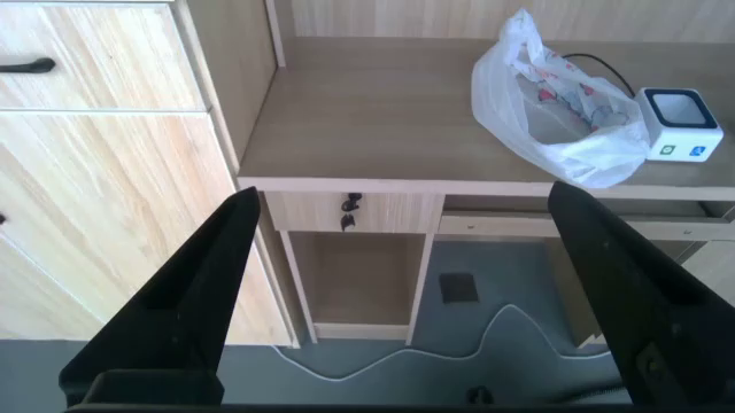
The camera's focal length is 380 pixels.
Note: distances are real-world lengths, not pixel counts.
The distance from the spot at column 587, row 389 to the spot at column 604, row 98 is 748 mm.
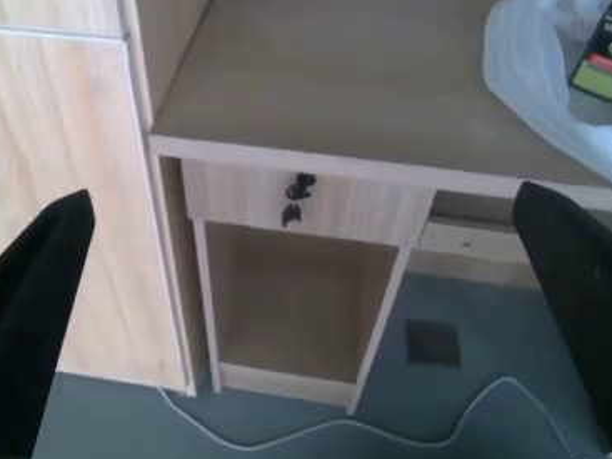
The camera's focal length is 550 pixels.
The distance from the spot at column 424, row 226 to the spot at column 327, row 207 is 110 mm.
